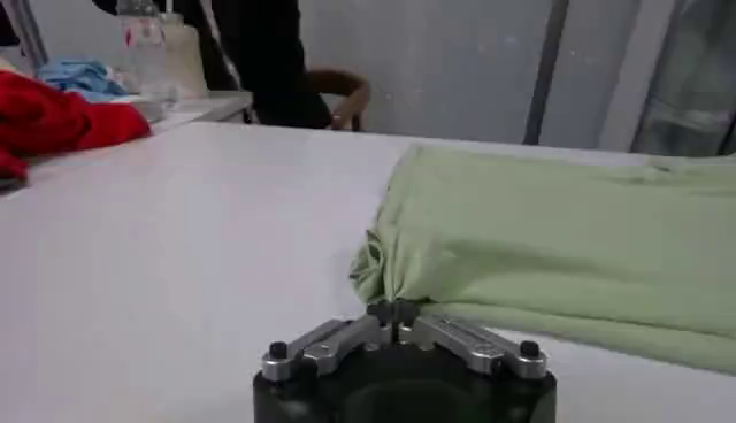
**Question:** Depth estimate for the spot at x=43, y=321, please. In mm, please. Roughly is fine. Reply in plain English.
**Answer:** Roughly 222 millimeters from the viewpoint.

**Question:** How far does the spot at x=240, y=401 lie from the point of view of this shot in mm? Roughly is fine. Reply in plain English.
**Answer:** 180 millimeters, roughly.

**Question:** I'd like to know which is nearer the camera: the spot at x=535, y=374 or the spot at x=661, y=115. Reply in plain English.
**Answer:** Going with the spot at x=535, y=374.

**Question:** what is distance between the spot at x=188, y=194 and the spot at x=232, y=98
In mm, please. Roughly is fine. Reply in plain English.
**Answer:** ~514 millimeters

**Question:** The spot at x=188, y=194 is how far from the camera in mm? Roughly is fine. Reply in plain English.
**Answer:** Somewhere near 382 millimeters.

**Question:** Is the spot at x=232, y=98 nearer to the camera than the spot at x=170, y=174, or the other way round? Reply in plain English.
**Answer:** Looks like the spot at x=170, y=174.

